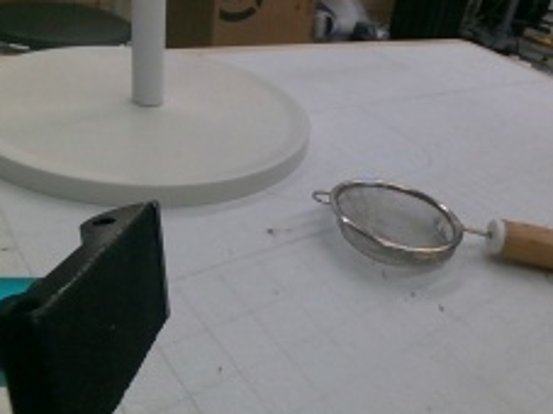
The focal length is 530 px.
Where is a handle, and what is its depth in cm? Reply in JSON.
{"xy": [537, 247], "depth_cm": 27.1}
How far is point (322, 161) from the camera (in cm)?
33.9
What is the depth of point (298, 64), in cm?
49.0
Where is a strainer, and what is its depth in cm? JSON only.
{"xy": [405, 230], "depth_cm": 28.9}
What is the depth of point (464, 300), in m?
0.248
